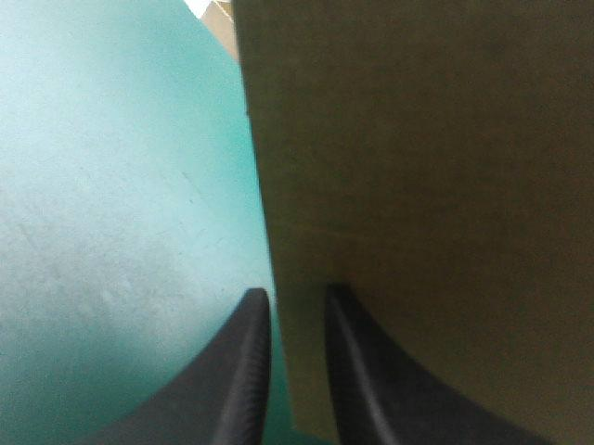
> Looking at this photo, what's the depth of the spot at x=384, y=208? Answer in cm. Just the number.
10.1
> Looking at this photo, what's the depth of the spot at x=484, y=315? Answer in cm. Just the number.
10.9
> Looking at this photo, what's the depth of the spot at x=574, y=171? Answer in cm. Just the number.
8.4
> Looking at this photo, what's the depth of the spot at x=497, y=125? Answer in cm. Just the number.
8.4
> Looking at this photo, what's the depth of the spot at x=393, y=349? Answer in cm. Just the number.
8.5
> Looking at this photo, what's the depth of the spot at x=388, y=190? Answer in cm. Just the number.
9.8
